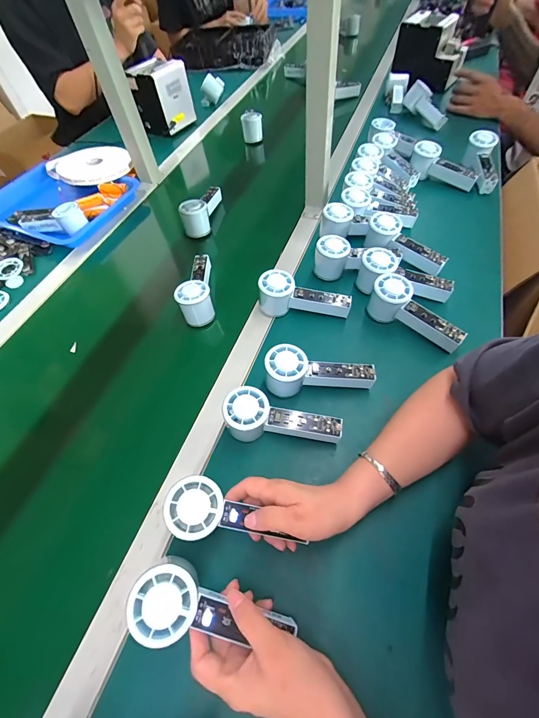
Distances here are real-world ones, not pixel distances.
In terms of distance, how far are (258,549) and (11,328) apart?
1.936 ft

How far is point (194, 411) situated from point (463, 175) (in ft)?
3.855

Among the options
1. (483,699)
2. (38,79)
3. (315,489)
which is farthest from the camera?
(38,79)

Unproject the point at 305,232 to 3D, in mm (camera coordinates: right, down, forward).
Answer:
(74, -264, 668)

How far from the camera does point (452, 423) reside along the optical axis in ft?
1.186

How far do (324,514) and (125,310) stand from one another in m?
1.017

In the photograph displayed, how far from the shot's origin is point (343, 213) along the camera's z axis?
61.6cm

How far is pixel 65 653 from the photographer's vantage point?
811 mm

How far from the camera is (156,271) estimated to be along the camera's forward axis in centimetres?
103.2

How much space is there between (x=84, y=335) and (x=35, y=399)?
25.7cm

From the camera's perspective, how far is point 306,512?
1.025ft

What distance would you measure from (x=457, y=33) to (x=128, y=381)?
205.7 centimetres

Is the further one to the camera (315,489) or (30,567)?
(30,567)

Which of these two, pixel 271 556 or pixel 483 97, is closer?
pixel 271 556

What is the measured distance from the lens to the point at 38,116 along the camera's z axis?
204.3cm

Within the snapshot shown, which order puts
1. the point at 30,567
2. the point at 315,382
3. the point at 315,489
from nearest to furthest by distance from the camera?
the point at 315,489, the point at 315,382, the point at 30,567

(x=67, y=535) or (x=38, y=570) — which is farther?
(x=67, y=535)

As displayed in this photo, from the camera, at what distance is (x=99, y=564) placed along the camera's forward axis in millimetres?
998

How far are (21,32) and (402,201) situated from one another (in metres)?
1.180

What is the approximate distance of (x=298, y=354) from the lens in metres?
0.440

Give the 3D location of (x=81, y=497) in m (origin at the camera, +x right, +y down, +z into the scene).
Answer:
(-0.626, 0.463, 1.067)

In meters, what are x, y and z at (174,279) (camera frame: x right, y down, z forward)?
(-0.317, -0.268, 1.072)

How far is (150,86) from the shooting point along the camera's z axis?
0.851m
